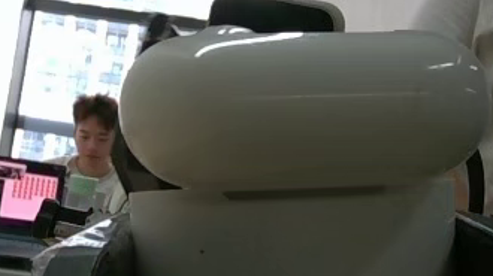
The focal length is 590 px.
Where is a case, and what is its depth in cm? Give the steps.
Pixel: (295, 220)
Endpoints: (130, 205), (453, 205)
Apparent span = 453 - 130 = 323 px
True span ≈ 5.1 cm
Depth = focal length · true span / apparent span = 590 · 5.1 / 323 = 9.3 cm
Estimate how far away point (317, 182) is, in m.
0.085
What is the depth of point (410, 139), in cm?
8.0
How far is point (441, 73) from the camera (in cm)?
8.0
